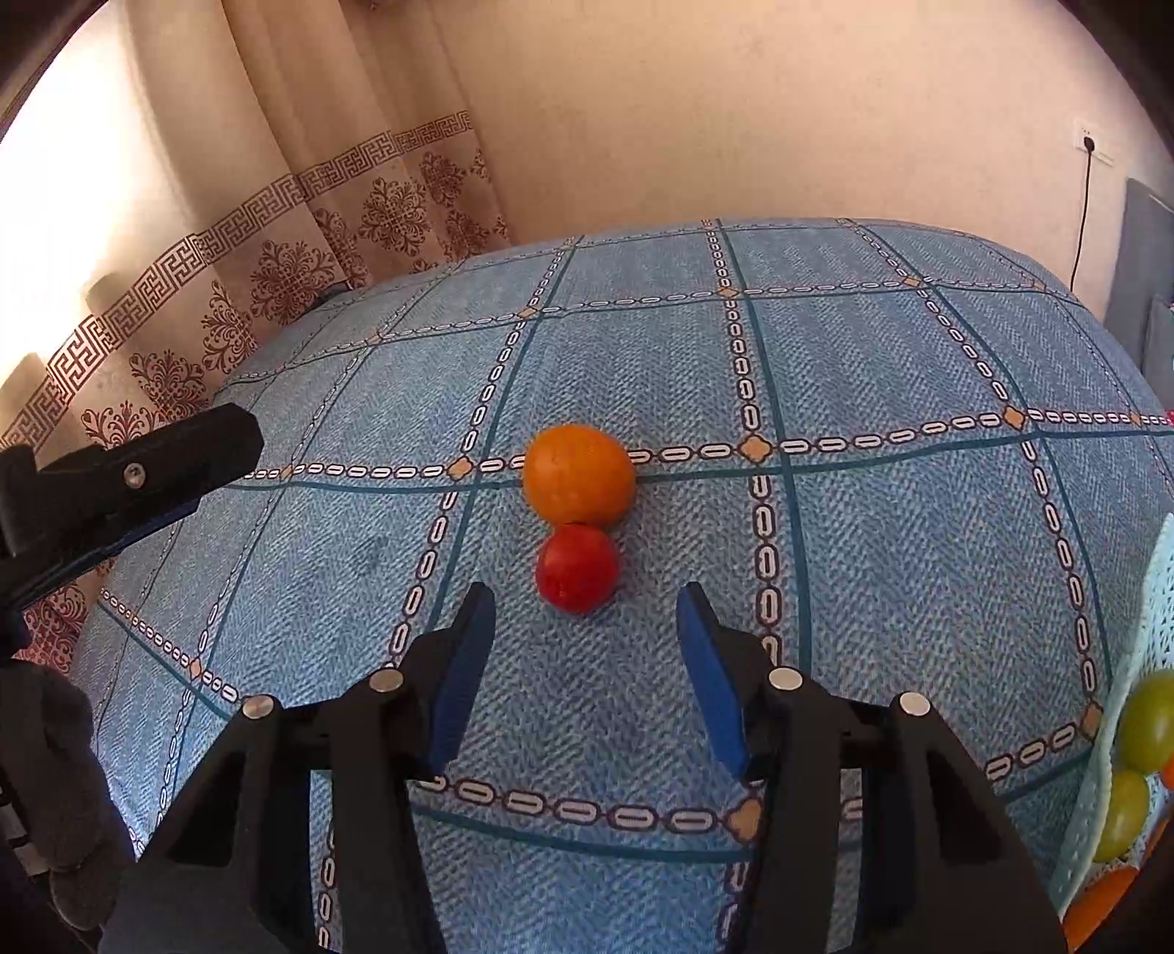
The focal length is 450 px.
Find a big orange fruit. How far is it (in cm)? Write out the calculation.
Pixel: (577, 472)
Endpoints: (522, 471), (635, 479)
Apparent size = √((635 - 522)² + (479 - 471)²) = 113 px
Real size ≈ 3.9 cm
Depth = focal length · real size / apparent size = 450 · 3.9 / 113 = 15.5 cm
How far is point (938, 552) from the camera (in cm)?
11.6
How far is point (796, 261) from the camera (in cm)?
25.8
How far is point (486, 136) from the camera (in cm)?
78.0
